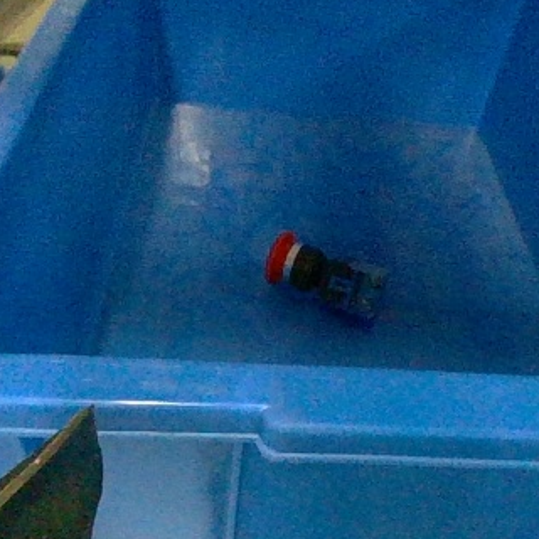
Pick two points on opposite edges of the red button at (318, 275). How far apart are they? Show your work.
Actual span ≈ 7.9 cm
Opposite edges: (268, 254), (380, 301)
Apparent span = sqrt((380 - 268)^2 + (301 - 254)^2) = 121 px
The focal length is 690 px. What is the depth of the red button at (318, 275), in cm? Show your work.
Depth = focal length * actual span / apparent span = 690 * 7.9 / 121 = 45.0 cm
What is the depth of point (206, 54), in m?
0.603
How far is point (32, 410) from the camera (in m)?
0.182
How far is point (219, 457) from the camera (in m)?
0.219
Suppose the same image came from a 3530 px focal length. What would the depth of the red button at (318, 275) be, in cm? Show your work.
Depth = focal length * actual span / apparent span = 3530 * 7.9 / 121 = 230.5 cm
